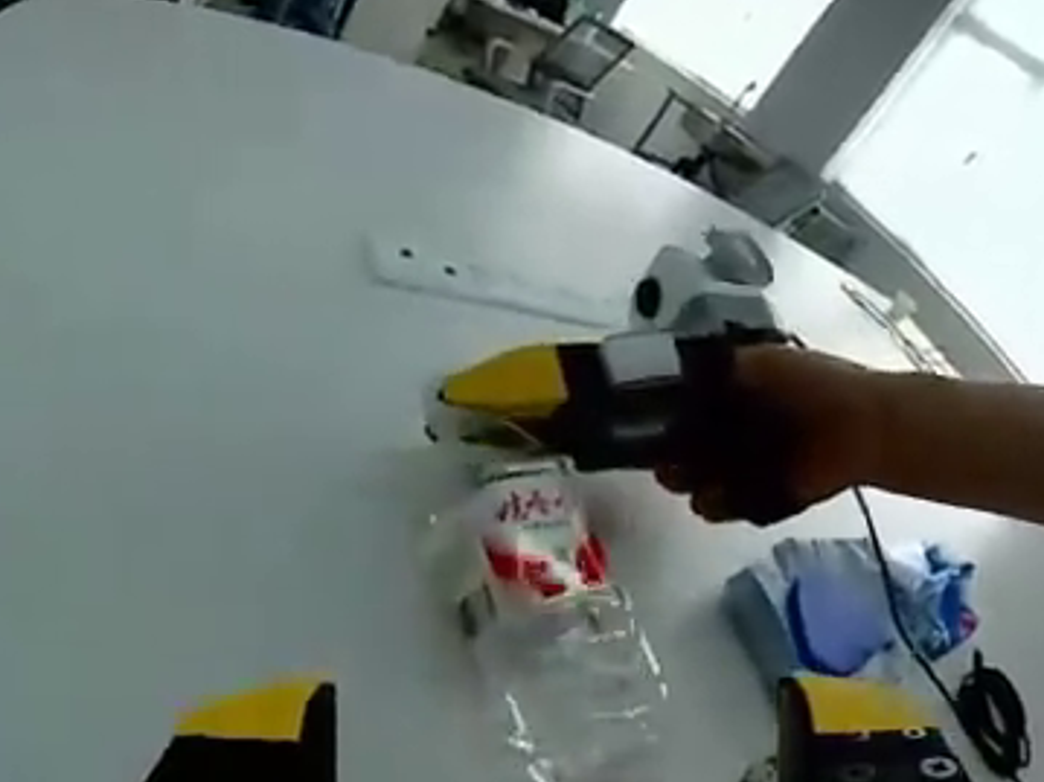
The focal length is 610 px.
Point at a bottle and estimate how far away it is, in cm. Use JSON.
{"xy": [577, 690], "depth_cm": 19.3}
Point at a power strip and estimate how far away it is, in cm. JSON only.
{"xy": [402, 263], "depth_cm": 39.5}
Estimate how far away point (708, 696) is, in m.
0.269
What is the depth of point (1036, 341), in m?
1.816
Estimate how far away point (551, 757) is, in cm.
19.5
